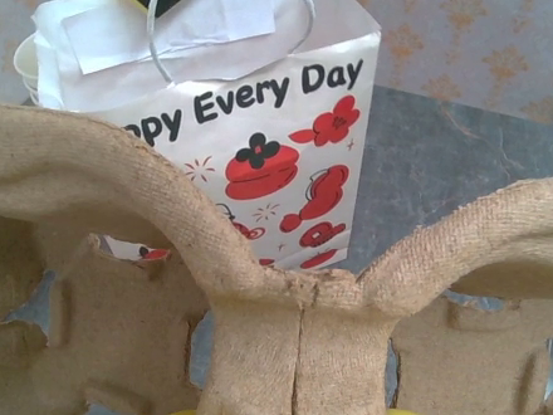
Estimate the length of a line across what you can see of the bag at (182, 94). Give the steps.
Actual size ≈ 21.2 cm
Opposite edges: (41, 74), (366, 122)
Size in the image = sqrt((366 - 41)^2 + (122 - 74)^2) = 329 px
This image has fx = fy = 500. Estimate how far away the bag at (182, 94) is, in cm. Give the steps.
Depth = focal length * actual size / size in the image = 500 * 21.2 / 329 = 32.2 cm
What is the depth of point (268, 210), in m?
0.376
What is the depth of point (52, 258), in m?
0.116
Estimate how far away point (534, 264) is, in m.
0.075
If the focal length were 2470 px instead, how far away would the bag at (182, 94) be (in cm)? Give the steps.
Depth = focal length * actual size / size in the image = 2470 * 21.2 / 329 = 159.2 cm
